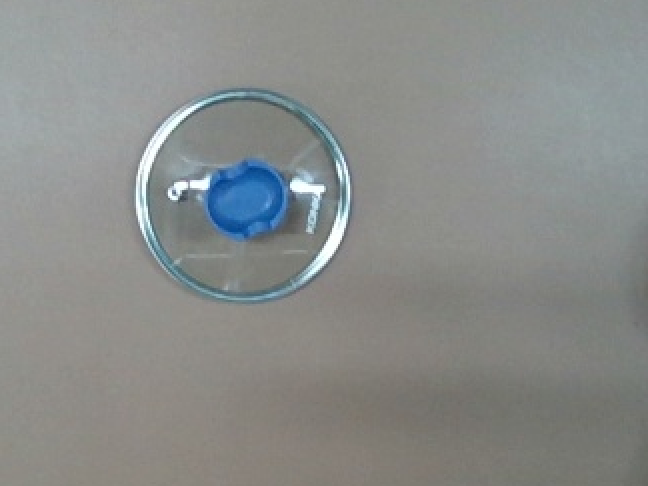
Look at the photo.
What is the depth value of the spot at pixel [53, 223]? Give it in cm. A rough figure will do. About 62 cm
Quick one: depth of the lid located at [243, 197]? Give it in cm. A rough figure will do. About 58 cm
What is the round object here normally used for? It is used to cover a pot or pan while cooking.
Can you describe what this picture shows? A round clear glass lid with a metal rim and a blue knob lies on a plain greyish-brown surface.
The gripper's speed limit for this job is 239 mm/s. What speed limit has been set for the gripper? 239 mm/s
Work out how far the spot at pixel [579, 379] is from the camera's viewpoint. Give it in cm. A rough figure will do. About 69 cm
Using depth, how far is the lid located at [243, 197] from the spot at pixel [271, 147]? Give it in cm. A rough figure will do. About 7 cm
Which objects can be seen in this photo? a glass lid with a blue knob
